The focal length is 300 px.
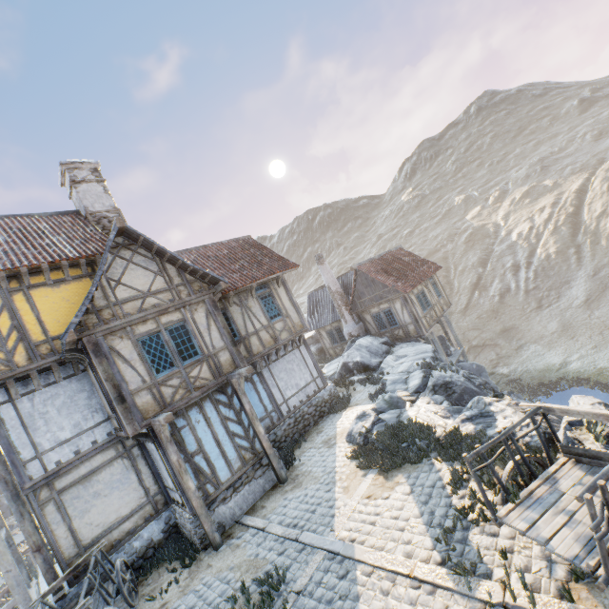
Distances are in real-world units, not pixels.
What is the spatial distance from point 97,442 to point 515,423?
11.4 metres

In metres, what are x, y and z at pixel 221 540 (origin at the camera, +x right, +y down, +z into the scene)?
(-2.37, 6.71, 8.67)

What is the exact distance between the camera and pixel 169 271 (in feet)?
34.6

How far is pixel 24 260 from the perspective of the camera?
9.47 metres

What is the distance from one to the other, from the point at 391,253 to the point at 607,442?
65.7 ft

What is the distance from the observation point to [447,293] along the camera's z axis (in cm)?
4650

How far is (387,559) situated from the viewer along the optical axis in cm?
573

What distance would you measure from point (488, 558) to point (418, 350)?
12.1m

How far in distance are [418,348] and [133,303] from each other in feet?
46.4

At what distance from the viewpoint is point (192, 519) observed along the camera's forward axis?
29.1 ft

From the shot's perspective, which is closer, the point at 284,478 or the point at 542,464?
the point at 542,464

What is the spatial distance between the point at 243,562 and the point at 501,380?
29.1 meters

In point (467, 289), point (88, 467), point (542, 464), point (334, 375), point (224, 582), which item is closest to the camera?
point (542, 464)

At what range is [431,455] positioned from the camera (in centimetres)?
806

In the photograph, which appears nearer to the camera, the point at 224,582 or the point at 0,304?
the point at 224,582

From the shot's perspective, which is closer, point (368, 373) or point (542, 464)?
point (542, 464)

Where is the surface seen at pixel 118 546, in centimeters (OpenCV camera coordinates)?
(-563, 733, 921)

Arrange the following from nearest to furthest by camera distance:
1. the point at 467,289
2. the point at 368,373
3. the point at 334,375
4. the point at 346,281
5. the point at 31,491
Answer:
the point at 31,491 → the point at 368,373 → the point at 334,375 → the point at 346,281 → the point at 467,289

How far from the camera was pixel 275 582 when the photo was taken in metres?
6.53

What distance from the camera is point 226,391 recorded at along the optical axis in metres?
10.6

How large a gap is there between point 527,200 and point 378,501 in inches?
2402

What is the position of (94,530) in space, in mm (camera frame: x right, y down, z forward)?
(-6218, 6697, 9023)

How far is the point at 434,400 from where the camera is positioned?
33.8 ft
